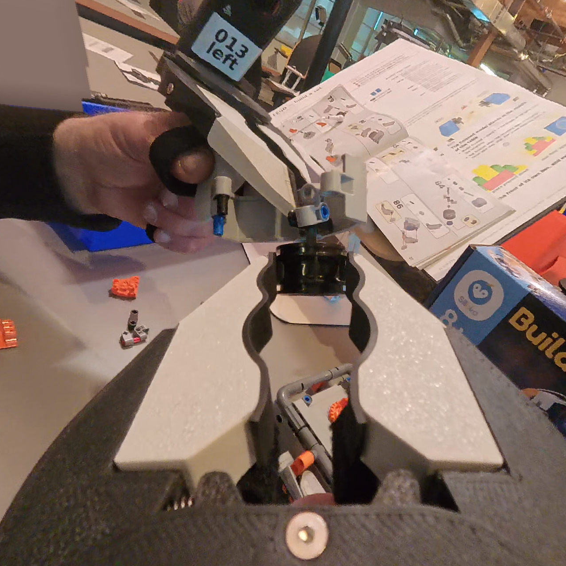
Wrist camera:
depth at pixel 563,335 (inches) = 10.0
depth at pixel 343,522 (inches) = 2.0
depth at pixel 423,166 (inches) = 16.8
